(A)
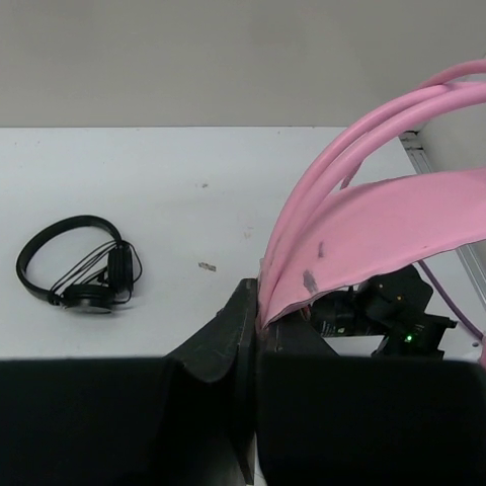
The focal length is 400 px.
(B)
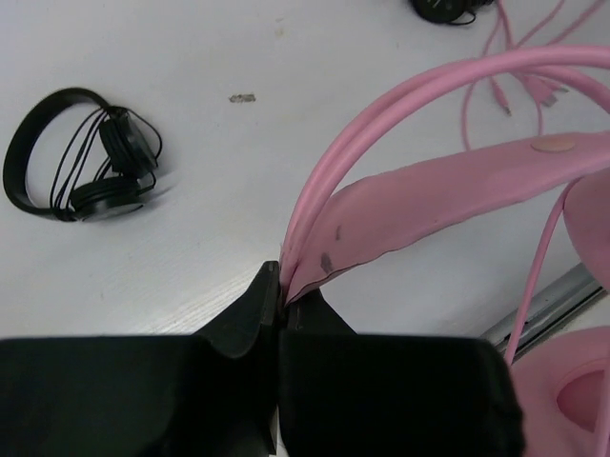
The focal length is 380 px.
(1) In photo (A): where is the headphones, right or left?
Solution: Left.
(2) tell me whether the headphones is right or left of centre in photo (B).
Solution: Left.
